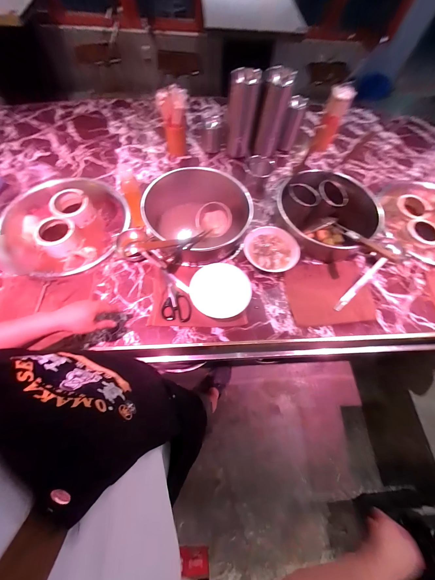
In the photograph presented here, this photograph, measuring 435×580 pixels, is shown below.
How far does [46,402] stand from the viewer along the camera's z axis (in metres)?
0.24

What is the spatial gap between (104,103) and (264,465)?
2.01 m

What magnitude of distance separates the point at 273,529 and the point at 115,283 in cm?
134.4

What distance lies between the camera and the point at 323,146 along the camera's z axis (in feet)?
3.54

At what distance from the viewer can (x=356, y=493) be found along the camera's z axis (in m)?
1.17

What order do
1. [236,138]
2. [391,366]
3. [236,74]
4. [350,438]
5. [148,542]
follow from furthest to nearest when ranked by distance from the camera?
[391,366]
[350,438]
[236,138]
[236,74]
[148,542]

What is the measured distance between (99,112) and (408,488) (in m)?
2.42

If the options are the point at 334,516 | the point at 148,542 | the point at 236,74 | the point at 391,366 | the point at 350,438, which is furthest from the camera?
the point at 391,366

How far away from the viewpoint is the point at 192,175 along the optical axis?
2.807 ft

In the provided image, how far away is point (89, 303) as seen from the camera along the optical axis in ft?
1.78

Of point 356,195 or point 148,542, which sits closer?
point 148,542

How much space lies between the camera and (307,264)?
2.649 ft

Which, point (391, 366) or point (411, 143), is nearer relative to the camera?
point (411, 143)

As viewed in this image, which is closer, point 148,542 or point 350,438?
point 148,542

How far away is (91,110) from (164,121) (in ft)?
1.30

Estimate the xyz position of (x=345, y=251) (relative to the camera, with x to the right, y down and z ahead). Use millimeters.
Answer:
(454, -136, 828)

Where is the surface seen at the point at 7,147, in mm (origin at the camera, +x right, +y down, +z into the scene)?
(-913, -617, 1013)

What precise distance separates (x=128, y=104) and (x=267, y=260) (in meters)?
1.15

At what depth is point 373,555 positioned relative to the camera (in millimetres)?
373

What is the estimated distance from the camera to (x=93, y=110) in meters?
1.14

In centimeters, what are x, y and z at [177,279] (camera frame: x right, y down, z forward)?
(-12.5, -3.5, 73.5)

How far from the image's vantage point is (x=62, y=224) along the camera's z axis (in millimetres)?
827

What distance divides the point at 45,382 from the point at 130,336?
398 mm
